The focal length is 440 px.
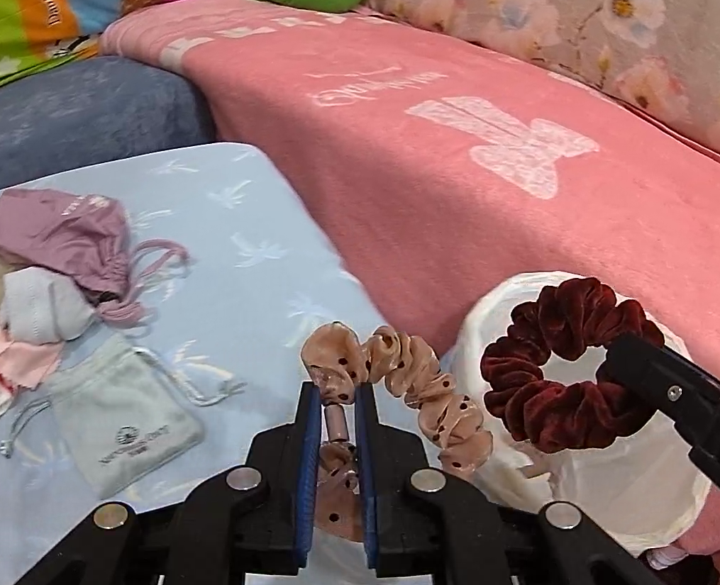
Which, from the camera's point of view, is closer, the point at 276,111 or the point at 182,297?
the point at 182,297

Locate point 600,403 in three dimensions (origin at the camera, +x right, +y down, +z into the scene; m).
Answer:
(0.092, 0.042, 0.145)

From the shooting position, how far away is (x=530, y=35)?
0.847 meters

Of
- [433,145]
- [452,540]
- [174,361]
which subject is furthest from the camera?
[433,145]

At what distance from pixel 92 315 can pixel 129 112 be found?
1.631ft

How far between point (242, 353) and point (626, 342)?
23.0 centimetres

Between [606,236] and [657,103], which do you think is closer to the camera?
[606,236]

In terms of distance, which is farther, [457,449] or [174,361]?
[174,361]

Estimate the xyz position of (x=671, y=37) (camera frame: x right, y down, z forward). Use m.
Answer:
(0.655, -0.521, 0.615)

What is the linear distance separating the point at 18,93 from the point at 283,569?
0.964m

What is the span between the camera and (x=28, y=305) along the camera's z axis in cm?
22.2

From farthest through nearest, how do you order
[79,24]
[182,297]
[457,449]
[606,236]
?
[79,24], [606,236], [182,297], [457,449]

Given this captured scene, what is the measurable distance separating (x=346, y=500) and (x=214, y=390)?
0.173m

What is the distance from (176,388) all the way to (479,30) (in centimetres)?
107.3

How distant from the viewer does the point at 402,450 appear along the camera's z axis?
9.2 centimetres

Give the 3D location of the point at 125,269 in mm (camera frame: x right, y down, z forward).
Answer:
(-176, -17, 296)

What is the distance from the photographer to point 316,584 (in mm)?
187

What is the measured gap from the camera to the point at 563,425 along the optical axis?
0.150 m

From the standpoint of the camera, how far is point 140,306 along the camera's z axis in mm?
285

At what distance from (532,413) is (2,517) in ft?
0.941

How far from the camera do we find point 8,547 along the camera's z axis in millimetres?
154

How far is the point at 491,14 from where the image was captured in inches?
34.49

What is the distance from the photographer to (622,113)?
2.374 ft
